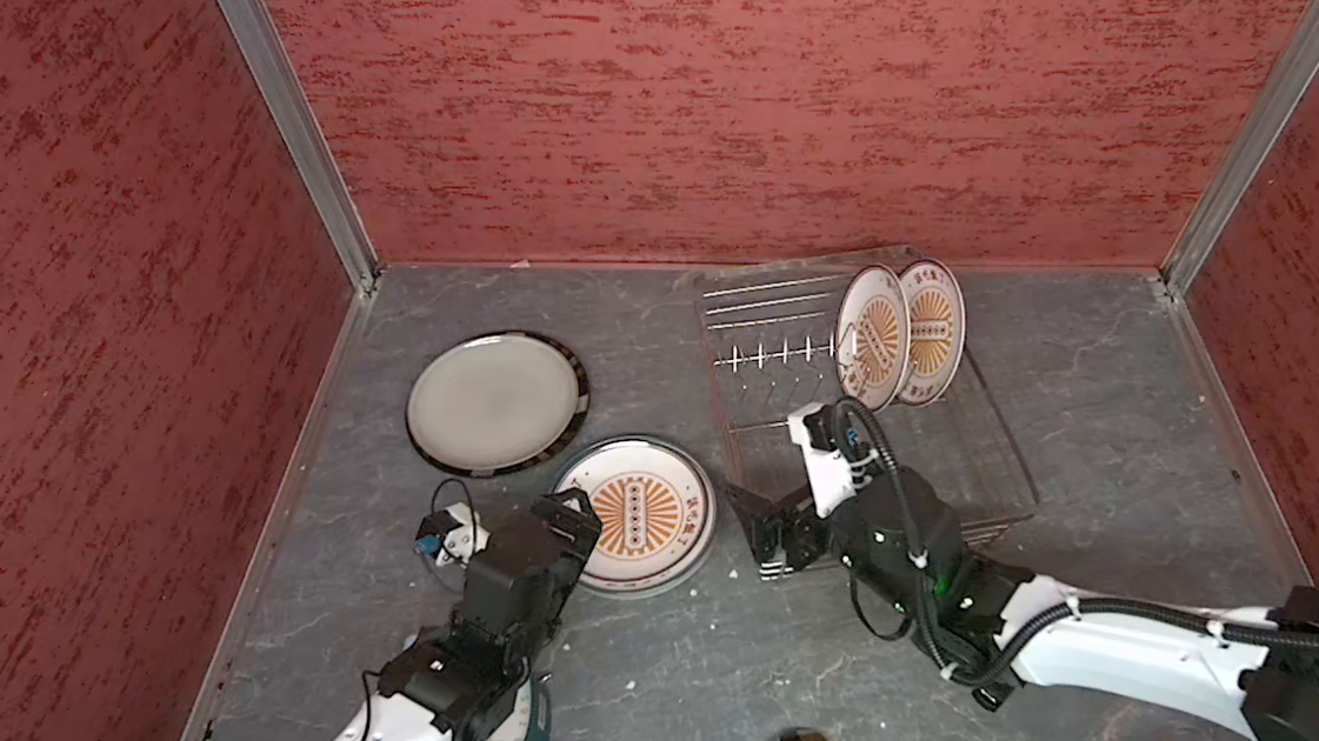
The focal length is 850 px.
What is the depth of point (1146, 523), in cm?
99.8
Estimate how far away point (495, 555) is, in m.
0.645
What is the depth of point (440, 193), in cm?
118.7
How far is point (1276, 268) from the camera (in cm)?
106.9
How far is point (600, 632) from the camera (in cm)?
90.0
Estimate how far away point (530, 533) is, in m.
0.678
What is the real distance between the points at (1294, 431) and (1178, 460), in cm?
14.2
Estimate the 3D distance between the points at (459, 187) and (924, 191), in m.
0.640
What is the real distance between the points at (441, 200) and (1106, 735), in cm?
103.9
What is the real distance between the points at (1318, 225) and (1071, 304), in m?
0.310
